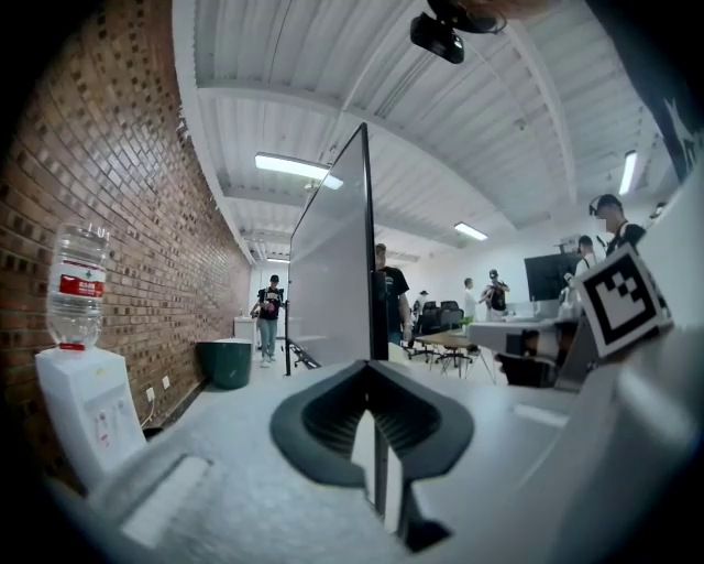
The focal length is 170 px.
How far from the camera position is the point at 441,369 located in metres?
2.021

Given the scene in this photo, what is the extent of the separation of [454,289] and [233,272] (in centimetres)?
463.8

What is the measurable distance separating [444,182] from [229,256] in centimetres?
333.3

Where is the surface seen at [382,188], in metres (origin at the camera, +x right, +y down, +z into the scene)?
(0.350, -1.269, 2.146)

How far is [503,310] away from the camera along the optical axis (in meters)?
2.178

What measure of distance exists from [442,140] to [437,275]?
10.978 ft

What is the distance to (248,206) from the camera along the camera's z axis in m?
2.216

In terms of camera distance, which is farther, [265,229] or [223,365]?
[265,229]

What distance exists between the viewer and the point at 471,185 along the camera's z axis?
1.687 metres

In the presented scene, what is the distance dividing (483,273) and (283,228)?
14.363 feet

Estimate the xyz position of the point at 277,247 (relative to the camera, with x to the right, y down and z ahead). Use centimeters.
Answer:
(-180.1, -72.7, 351.3)

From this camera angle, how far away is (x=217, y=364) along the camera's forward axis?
1232 millimetres

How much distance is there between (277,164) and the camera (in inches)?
47.38

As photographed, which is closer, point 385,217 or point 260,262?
point 385,217

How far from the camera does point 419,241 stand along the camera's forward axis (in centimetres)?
386.5

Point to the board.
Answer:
[330, 260]

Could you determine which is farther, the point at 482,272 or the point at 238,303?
the point at 482,272

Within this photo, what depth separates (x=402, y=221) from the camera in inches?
120.28
